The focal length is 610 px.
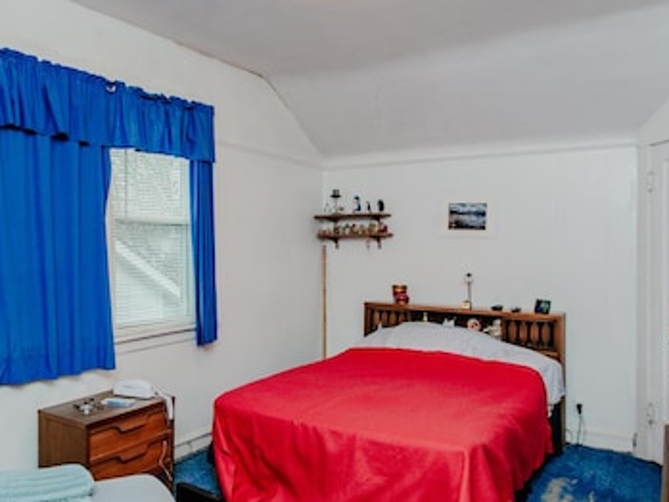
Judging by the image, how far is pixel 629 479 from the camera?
3751 mm

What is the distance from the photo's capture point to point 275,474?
3004 millimetres

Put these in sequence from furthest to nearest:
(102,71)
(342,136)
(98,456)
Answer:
(342,136), (102,71), (98,456)

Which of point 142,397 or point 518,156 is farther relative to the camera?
point 518,156

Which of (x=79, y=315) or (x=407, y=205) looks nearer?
(x=79, y=315)

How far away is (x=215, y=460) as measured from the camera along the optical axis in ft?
10.3

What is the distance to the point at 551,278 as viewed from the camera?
4568 mm

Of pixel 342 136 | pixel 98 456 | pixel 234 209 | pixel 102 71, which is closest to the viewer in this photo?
pixel 98 456

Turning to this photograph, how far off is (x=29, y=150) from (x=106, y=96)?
1.90 ft

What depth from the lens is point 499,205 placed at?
4.73 m

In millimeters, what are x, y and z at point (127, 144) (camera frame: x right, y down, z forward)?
(-1166, -597, 3287)

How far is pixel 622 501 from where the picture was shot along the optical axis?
3427mm

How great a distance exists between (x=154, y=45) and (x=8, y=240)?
5.12 feet

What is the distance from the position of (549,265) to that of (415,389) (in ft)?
5.57

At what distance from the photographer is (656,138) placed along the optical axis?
4054 mm

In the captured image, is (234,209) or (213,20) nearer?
(213,20)

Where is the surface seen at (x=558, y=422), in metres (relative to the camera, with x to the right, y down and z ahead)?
(1.46, 1.14, 4.24)

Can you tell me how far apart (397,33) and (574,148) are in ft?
5.31

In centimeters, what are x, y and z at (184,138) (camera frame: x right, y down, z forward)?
(-93, -70, 368)

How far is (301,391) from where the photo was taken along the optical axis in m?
3.34

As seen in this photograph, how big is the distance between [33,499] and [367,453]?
1.39 m

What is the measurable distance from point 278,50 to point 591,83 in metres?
1.95

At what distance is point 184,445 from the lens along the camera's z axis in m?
3.81
